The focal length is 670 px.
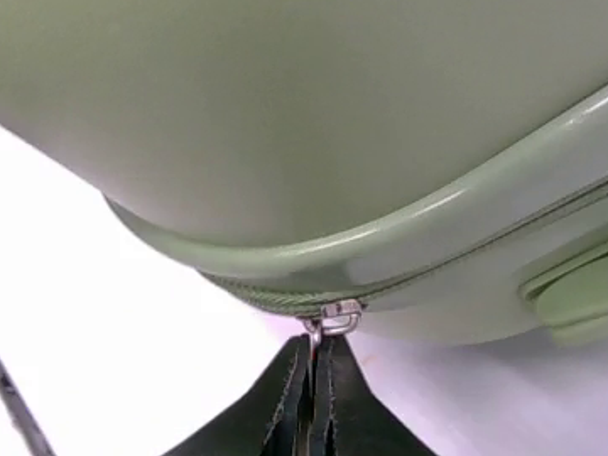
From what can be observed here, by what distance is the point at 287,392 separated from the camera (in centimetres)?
10.7

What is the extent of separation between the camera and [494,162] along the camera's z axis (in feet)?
0.319

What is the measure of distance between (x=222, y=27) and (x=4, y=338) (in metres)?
0.356

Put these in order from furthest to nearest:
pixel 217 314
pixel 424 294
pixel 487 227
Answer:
pixel 217 314, pixel 424 294, pixel 487 227

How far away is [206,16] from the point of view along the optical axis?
8.3 centimetres

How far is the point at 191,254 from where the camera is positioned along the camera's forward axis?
12.4 centimetres

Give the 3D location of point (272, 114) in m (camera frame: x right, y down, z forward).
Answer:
(-0.004, -0.016, 0.093)

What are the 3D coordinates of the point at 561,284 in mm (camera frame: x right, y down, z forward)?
(58, 13, 147)

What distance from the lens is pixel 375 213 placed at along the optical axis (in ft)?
0.351

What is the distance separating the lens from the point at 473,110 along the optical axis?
91mm

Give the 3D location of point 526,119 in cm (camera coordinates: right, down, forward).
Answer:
(3.1, -1.5, 9.2)

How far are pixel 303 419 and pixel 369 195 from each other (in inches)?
1.41

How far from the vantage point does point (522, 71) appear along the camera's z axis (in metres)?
0.086

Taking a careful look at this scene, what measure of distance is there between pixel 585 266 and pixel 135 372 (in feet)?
0.778

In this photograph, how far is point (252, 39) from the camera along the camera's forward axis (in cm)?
8.4

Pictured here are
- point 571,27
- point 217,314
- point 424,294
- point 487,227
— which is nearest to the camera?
point 571,27

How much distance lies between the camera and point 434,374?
24.1 cm

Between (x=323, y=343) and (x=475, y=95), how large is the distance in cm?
6.6

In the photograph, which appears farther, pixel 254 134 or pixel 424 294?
pixel 424 294

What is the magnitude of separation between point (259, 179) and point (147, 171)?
0.059 ft

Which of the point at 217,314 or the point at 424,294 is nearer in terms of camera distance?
the point at 424,294

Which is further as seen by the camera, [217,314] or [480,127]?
[217,314]
